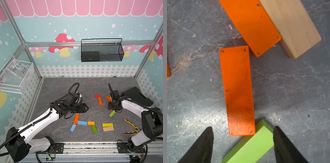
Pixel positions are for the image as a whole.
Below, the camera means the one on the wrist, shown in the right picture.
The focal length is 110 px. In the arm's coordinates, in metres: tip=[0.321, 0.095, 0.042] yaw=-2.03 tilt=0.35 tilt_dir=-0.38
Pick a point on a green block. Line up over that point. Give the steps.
Green block: at (248, 151)
Spot straight below the gripper: (244, 121)
Gap right in the picture ≈ 0.005 m
Gap up in the picture ≈ -0.038 m
Picture right, in the arm's axes = (cos(yaw), sin(yaw)) = (cos(-2.03), sin(-2.03)) = (-0.443, -0.896)
Picture up, in the arm's axes = (-sin(yaw), cos(yaw)) = (0.896, -0.443)
Move = gap right × picture right + gap up × picture up = 0.005 × (-0.443, -0.896) + (-0.038) × (0.896, -0.443) = (-0.036, 0.012) m
Goal = tip + move = (0.321, 0.095) + (-0.036, 0.012) = (0.285, 0.107) m
Distance to move = √((-0.036)² + 0.012²) = 0.038 m
Already lined up (within 0.02 m)? 0.038 ≥ 0.02, so no
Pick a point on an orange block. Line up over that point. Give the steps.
Orange block: at (238, 89)
Spot straight below the gripper: (244, 121)
Gap right in the picture ≈ -0.007 m
Gap up in the picture ≈ 0.033 m
Picture right, in the arm's axes = (cos(yaw), sin(yaw)) = (cos(-2.03), sin(-2.03)) = (-0.443, -0.896)
Picture up, in the arm's axes = (-sin(yaw), cos(yaw)) = (0.896, -0.443)
Move = gap right × picture right + gap up × picture up = -0.007 × (-0.443, -0.896) + 0.033 × (0.896, -0.443) = (0.033, -0.008) m
Goal = tip + move = (0.321, 0.095) + (0.033, -0.008) = (0.354, 0.087) m
Distance to move = √(0.033² + (-0.008)²) = 0.034 m
Already lined up (within 0.02 m)? 0.034 ≥ 0.02, so no
